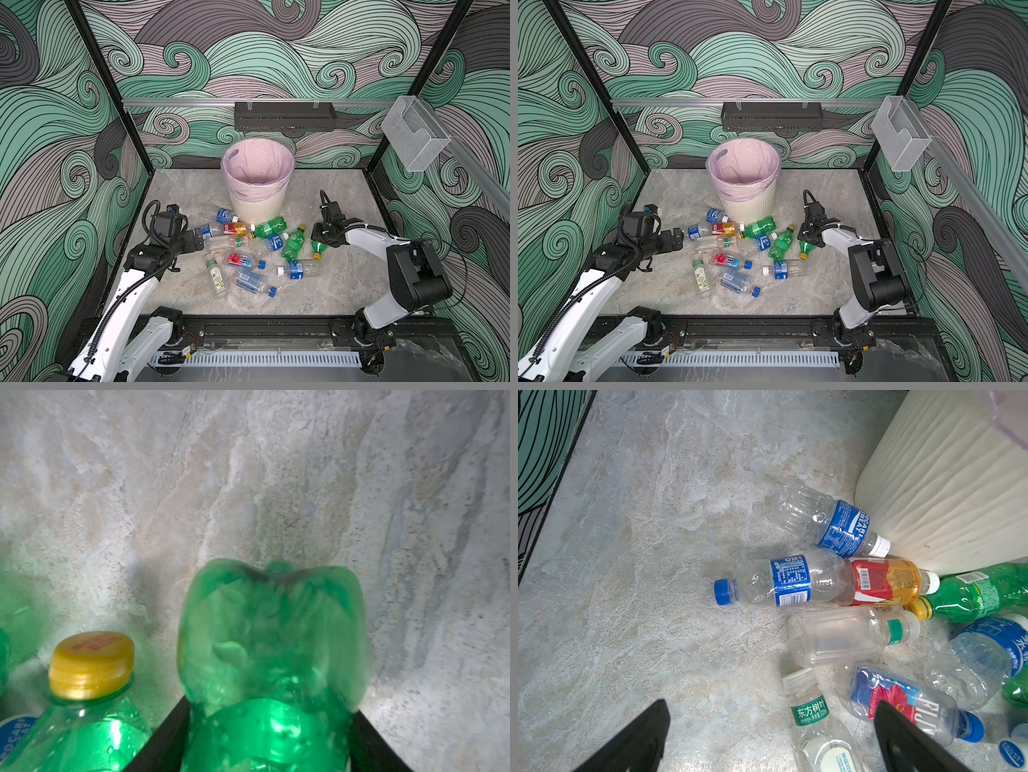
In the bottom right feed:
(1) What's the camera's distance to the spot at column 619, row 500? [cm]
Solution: 30.4 cm.
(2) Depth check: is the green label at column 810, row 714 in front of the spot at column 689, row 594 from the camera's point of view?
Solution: Yes.
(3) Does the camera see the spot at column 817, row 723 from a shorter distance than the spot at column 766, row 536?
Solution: Yes.
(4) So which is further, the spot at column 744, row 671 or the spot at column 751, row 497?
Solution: The spot at column 751, row 497.
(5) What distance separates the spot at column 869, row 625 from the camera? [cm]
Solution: 24.6 cm.
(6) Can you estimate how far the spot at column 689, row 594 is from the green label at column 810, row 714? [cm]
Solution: 19.8 cm.
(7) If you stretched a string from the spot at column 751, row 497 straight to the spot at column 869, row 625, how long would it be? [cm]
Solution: 23.7 cm.
